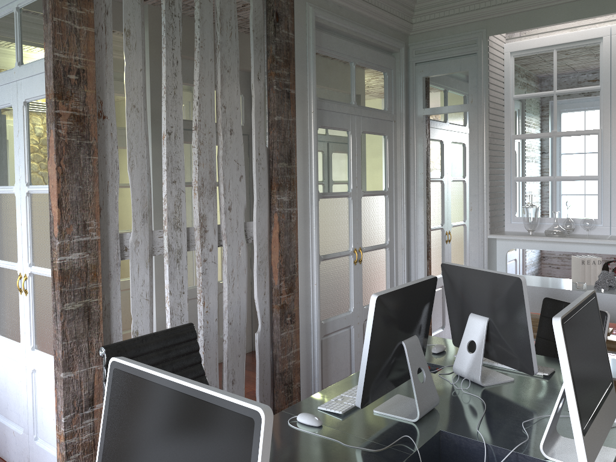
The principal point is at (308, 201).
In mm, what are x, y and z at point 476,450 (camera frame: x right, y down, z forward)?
(565, 834, 1784)

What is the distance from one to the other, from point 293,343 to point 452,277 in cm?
116

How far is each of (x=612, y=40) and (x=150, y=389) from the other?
3.85 metres

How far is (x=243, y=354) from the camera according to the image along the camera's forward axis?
2.93m

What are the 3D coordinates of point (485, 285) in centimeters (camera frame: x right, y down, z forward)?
(76, 36, 229)

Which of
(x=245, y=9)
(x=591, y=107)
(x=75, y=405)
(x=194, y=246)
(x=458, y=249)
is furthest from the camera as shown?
(x=458, y=249)

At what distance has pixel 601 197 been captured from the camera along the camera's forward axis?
12.4 ft

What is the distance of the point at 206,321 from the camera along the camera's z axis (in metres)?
2.72

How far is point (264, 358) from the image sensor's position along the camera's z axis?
3.06 m

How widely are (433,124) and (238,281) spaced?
2.61m

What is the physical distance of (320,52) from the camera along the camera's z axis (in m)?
3.47

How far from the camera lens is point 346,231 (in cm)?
373

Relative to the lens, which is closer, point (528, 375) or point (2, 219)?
point (528, 375)

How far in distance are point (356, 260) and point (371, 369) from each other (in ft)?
6.30

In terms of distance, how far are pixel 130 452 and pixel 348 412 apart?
108 cm

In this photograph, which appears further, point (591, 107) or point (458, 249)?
point (458, 249)

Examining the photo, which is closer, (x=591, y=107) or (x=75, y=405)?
(x=75, y=405)

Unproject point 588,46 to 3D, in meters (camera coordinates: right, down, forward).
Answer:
(2.00, -1.10, 3.80)

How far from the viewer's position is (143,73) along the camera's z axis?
2425mm

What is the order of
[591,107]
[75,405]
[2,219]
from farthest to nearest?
[591,107] > [2,219] > [75,405]

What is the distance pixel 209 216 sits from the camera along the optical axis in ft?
8.96

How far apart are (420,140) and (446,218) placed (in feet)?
3.47

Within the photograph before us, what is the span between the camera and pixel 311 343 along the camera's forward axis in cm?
333
